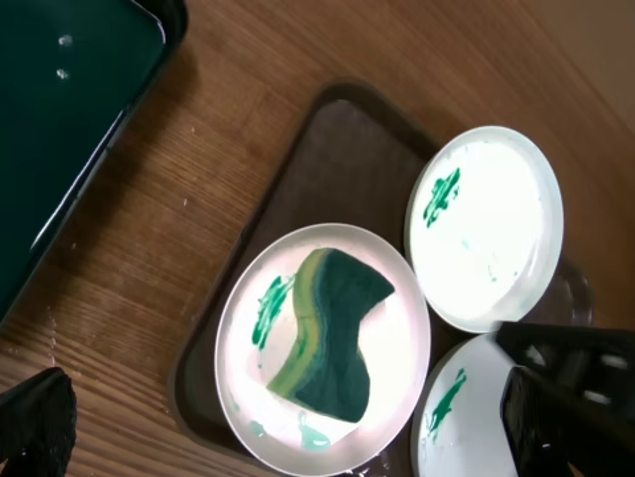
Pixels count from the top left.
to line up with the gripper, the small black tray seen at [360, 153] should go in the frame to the left.
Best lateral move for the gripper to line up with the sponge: right.
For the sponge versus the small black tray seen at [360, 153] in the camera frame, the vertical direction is down.
